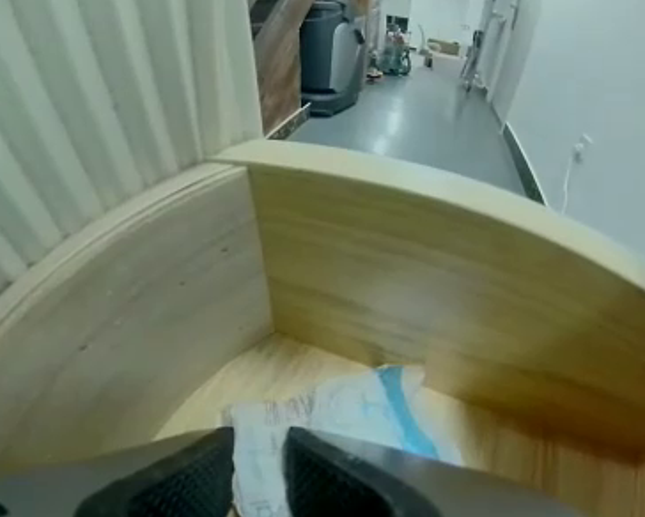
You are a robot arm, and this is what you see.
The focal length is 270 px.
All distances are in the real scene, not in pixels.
How far is the point at (349, 138) located from the point at (422, 73)? Tell me briefly. Answer: Somewhere around 8.3ft.
How far does the point at (426, 114) sit from the point at (491, 170)? Answer in a sentence. Answer: I'd say 2.5ft.
Let me know the depth of the point at (369, 96). Tell me briefly. Answer: 6.9ft.
which one closer to camera, the point at (413, 130) or the point at (491, 170)? Tell me briefly. Answer: Should be the point at (491, 170).
Please determine whether the point at (387, 105) is closer to the camera than the point at (349, 138). True or false? Answer: False.
If you measured from the camera, would the point at (426, 114) or the point at (422, 73) be closer? Answer in a sentence. Answer: The point at (426, 114) is closer to the camera.
Work out how far the point at (413, 130) is from the point at (369, 96). Tell me briefly. Answer: 2.2ft or so.
